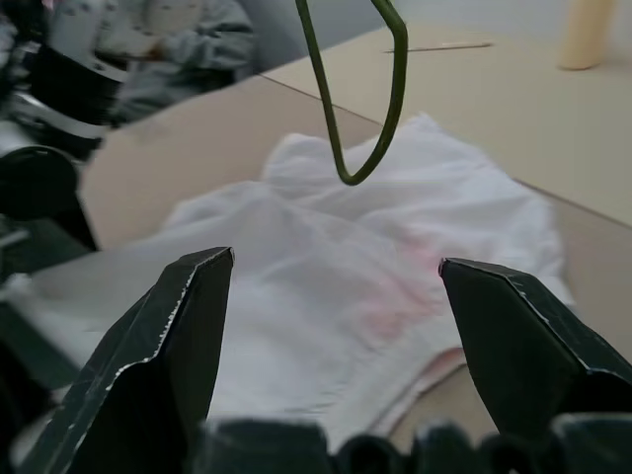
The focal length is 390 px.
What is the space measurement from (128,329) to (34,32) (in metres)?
0.313

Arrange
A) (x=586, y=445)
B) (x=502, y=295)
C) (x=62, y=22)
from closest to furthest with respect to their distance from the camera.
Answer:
(x=586, y=445) < (x=502, y=295) < (x=62, y=22)

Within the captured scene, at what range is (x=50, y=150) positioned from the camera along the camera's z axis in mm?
300

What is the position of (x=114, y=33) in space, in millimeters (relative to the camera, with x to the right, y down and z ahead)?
(-142, -146, 281)

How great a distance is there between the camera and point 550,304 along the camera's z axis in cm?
6.8

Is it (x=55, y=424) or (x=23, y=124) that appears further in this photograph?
(x=23, y=124)

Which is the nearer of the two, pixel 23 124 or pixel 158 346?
pixel 158 346

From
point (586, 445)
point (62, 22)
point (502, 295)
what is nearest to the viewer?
point (586, 445)

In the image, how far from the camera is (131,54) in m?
0.297

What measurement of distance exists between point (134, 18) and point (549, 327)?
320 mm

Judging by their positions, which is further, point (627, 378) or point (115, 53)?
point (115, 53)

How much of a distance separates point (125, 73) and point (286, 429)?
1.089 ft

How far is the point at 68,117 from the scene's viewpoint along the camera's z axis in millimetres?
303

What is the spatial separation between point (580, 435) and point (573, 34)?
671mm

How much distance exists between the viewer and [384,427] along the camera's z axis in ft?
0.783

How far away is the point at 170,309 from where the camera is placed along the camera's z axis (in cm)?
6.4

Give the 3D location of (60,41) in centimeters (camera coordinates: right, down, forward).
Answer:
(-17.9, -13.8, 27.8)

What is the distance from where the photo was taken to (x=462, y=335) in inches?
3.61

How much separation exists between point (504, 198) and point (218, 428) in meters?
0.363

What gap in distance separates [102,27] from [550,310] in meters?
0.327

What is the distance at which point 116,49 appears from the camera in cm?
28.9

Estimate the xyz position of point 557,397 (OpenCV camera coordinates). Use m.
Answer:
(0.039, 0.026, 0.061)

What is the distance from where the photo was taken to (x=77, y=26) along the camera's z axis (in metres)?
0.275
